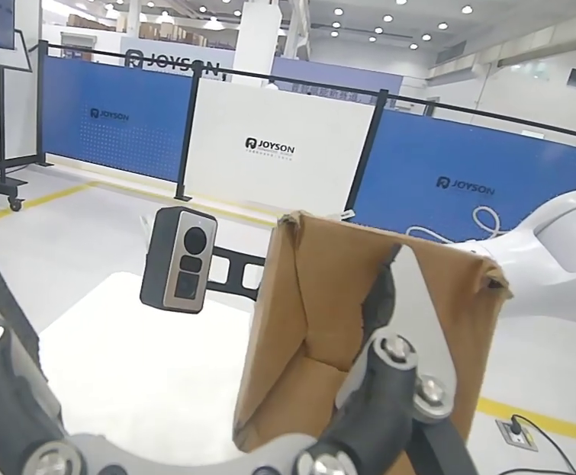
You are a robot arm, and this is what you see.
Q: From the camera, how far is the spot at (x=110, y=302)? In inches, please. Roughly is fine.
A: 23 in.
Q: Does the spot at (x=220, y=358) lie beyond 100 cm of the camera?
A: No.
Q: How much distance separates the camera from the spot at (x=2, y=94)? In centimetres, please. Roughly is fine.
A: 225 cm.
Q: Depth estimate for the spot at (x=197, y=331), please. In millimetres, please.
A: 589 mm.
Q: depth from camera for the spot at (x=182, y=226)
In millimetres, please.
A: 221 mm.
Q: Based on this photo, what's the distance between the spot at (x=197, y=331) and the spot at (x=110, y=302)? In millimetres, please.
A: 160 mm.
